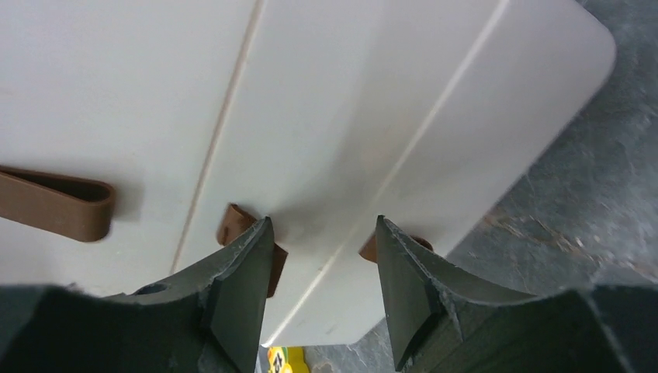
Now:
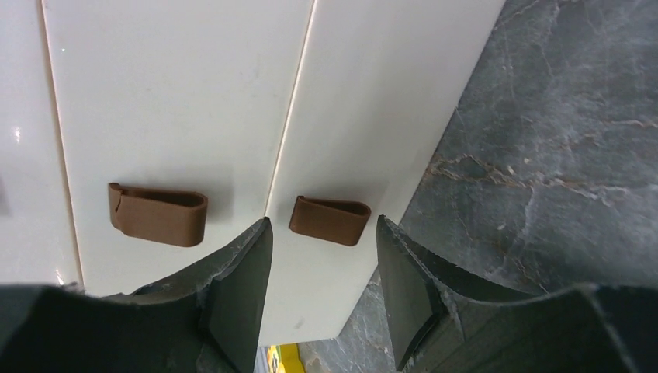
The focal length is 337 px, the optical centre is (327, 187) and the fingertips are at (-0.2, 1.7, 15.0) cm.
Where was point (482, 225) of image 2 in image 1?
[542, 283]
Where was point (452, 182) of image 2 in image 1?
[514, 237]
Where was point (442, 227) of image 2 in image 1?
[498, 274]
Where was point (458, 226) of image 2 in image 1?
[516, 278]
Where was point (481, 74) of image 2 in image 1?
[559, 152]
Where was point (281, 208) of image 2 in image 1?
[354, 237]
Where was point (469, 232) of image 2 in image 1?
[528, 286]
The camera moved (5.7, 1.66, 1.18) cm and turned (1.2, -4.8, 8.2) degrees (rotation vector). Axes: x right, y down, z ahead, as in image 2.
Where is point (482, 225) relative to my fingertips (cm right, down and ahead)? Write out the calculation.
Same point in image 1: (542, 283)
Lens distortion: small
Without the rotation = (542, 283) rotated by (-1.2, 4.8, -8.2) degrees = (599, 261)
Disparity in x = 599 - 482 = 117 px
Pixels from centre = 599 - 327 = 272 px
Depth = (focal length × move right - pixels from centre × move ahead) / disparity = (337 × 5.7 - 272 × 1.18) / 117 = (1920.9 - 320.96) / 117 = 1599.94 / 117 = 13.7 cm
Right of the camera = (x - centre x) × depth / focal length = (482 - 327) × 13.7 / 337 = 6.3 cm
Down from the camera = (y - centre y) × depth / focal length = (225 - 187) × 13.7 / 337 = 1.5 cm
Offset = (right, down, depth) - fingertips = (6.3, 1.5, 13.7) - (-0.2, 1.7, 15.0) = (6.5, -0.2, -1.3) cm
Would the fingertips close on that exact spot? no
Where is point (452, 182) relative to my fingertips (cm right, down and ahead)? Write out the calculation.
Same point in image 1: (514, 237)
Lens distortion: small
Without the rotation = (514, 237) rotated by (-1.2, 4.8, -8.2) degrees = (559, 216)
Disparity in x = 559 - 452 = 107 px
Pixels from centre = 559 - 327 = 232 px
Depth = (focal length × move right - pixels from centre × move ahead) / disparity = (337 × 5.7 - 232 × 1.18) / 107 = (1920.9 - 273.76) / 107 = 1647.14 / 107 = 15.4 cm
Right of the camera = (x - centre x) × depth / focal length = (452 - 327) × 15.4 / 337 = 5.7 cm
Down from the camera = (y - centre y) × depth / focal length = (182 - 187) × 15.4 / 337 = -0.2 cm
Offset = (right, down, depth) - fingertips = (5.7, -0.2, 15.4) - (-0.2, 1.7, 15.0) = (5.9, -1.9, 0.4) cm
Would the fingertips close on that exact spot? no
